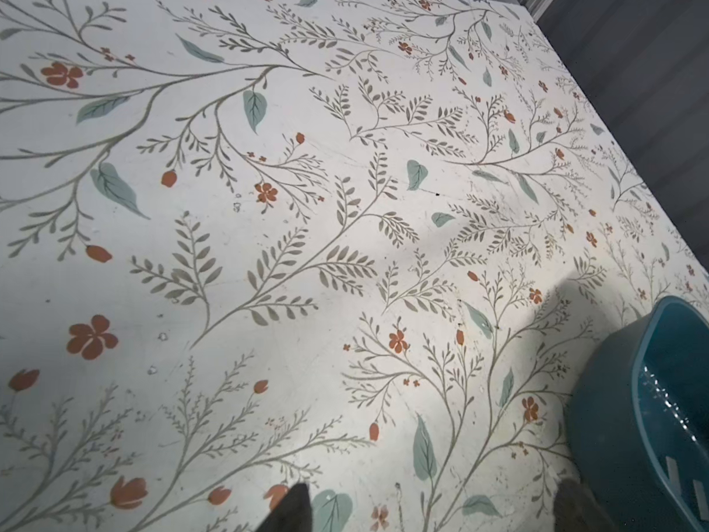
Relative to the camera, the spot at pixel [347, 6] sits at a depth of 365 mm.
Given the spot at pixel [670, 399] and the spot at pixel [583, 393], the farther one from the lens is the spot at pixel [670, 399].
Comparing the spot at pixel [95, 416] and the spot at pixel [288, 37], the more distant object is the spot at pixel [288, 37].
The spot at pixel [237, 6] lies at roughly 309 mm from the camera.
